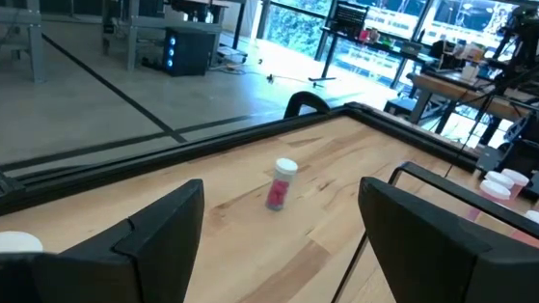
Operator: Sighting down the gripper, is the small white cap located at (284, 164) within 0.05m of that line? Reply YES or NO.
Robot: NO
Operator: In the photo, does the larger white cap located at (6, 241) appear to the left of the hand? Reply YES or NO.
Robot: YES
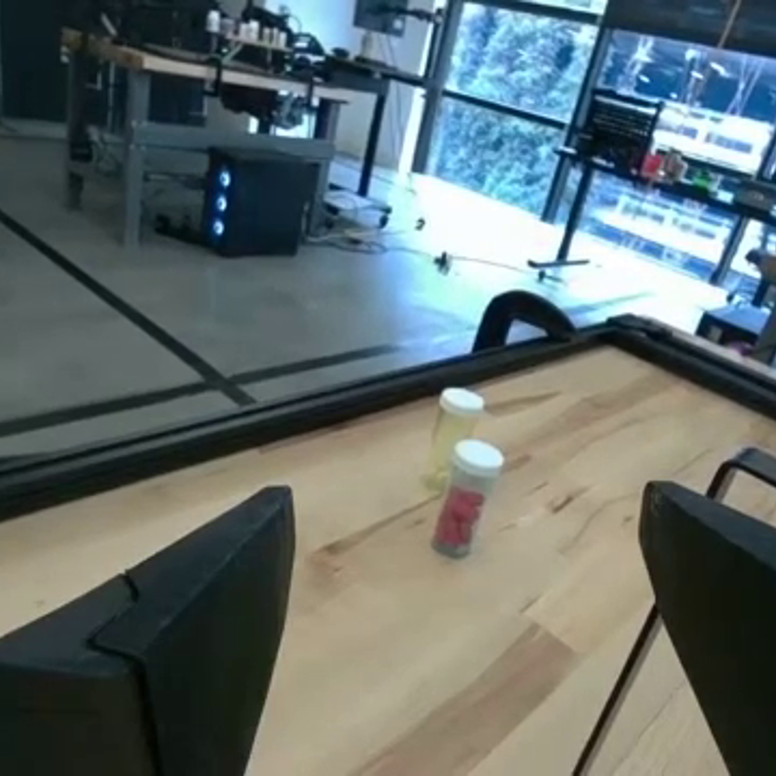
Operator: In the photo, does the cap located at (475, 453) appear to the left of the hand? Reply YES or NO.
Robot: NO
